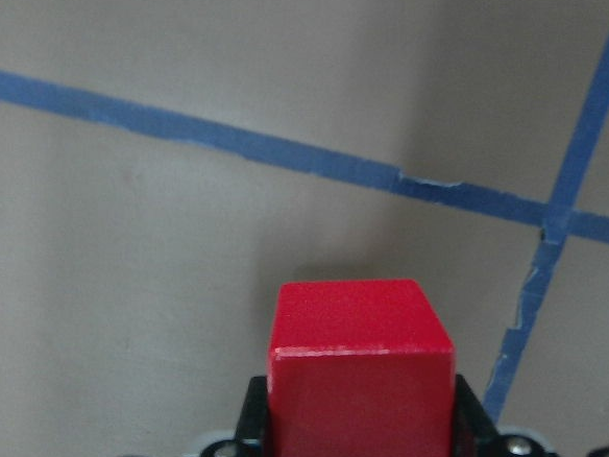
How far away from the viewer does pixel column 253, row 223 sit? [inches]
Somewhere near 7.1 inches.

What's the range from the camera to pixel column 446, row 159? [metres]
It's 0.175 metres away.

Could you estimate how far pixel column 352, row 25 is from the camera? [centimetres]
I'd estimate 16.4 centimetres.

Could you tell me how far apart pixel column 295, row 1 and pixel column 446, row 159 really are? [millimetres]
Straight line: 76 millimetres.

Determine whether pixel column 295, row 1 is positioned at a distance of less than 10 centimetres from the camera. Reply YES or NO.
NO.

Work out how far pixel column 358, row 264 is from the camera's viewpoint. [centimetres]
Looks like 18.5 centimetres.

